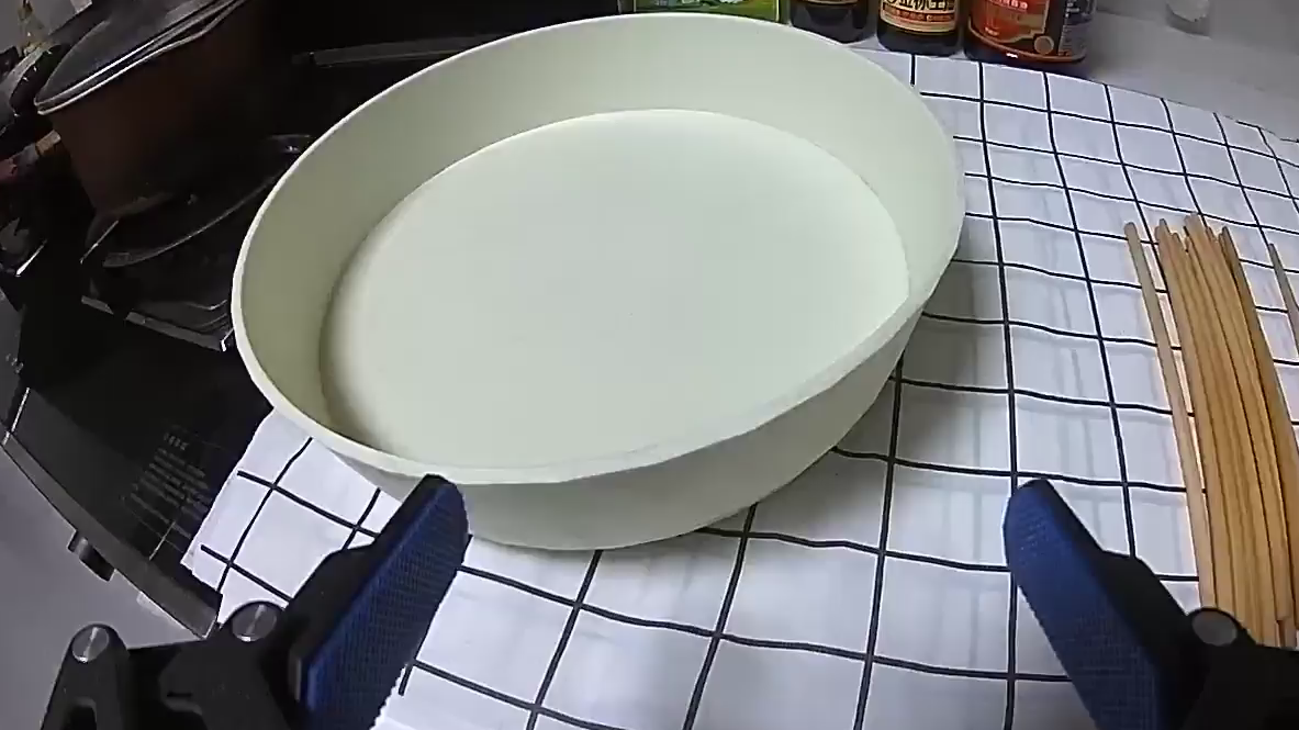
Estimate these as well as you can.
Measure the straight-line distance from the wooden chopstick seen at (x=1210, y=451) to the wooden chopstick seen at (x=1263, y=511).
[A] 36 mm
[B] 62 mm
[A] 36 mm
